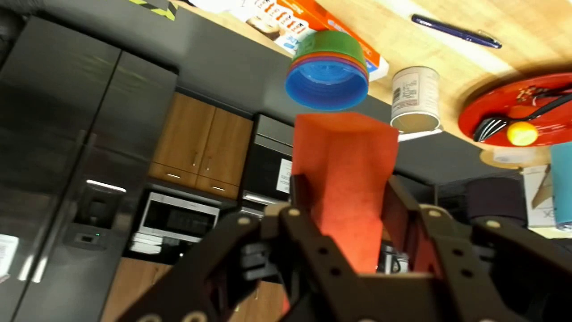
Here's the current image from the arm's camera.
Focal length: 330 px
- closest to lens, the point at (182, 96) or the point at (212, 28): the point at (212, 28)
- the point at (313, 235) distance from viewpoint: 0.10 meters
- lens-to-point at (266, 266) distance: 0.12 meters
